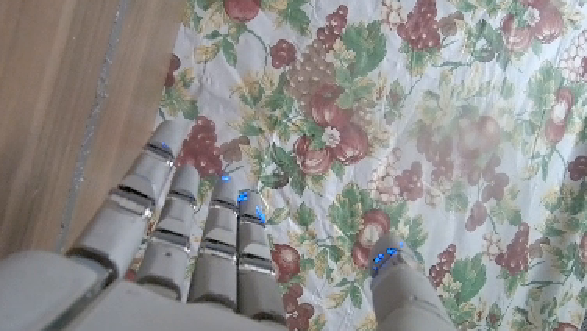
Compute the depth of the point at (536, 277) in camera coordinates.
27.0 inches
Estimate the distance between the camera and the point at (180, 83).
21.2 inches
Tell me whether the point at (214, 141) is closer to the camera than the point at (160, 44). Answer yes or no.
no
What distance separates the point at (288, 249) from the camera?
22.0 inches
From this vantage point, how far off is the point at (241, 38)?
22.3 inches
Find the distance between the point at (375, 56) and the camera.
24.4 inches
